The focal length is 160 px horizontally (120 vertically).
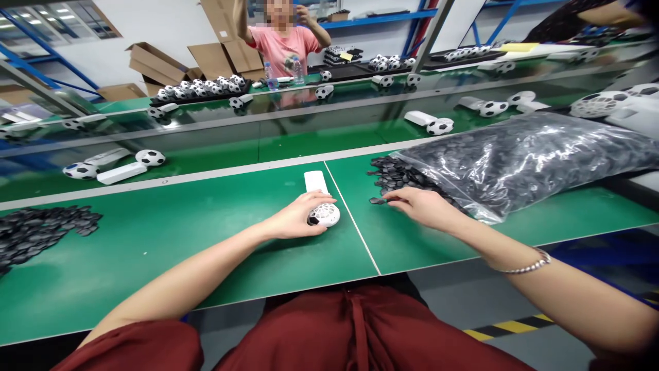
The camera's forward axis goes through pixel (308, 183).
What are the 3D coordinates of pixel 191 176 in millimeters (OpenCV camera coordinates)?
(-322, -25, 443)

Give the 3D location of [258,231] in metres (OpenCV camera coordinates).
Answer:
(-0.072, 0.093, 0.235)

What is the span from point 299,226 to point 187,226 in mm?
298

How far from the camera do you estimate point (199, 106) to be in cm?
96.5

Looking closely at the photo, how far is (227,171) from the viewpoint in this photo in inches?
17.27

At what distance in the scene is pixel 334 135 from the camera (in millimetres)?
1355

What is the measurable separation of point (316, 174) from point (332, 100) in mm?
983

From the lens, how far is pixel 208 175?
0.44 m

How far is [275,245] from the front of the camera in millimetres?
299

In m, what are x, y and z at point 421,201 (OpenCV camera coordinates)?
(0.179, 0.038, 0.250)

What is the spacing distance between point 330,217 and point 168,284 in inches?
9.71

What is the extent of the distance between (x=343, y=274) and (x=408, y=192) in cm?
21.4

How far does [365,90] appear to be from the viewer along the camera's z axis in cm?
96.2

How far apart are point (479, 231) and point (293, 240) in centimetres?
27.3

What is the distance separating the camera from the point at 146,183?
17.67 inches

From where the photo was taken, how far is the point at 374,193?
36.3 centimetres

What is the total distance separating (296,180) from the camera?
0.41m

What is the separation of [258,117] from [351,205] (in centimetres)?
141.0
